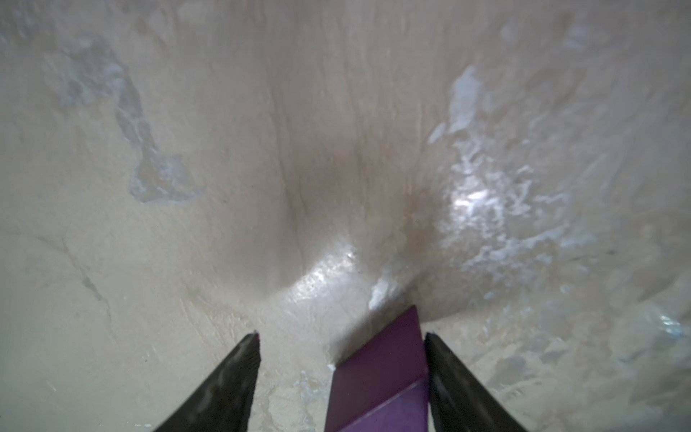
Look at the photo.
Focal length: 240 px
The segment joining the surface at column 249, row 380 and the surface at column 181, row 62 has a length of 103 mm.
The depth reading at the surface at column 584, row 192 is 78 mm.
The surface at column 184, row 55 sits 78 mm from the camera.
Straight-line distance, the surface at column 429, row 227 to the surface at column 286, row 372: 107 mm.
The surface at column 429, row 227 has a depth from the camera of 89 mm.
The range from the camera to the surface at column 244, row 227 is 100 mm.
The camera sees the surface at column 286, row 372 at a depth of 132 mm.
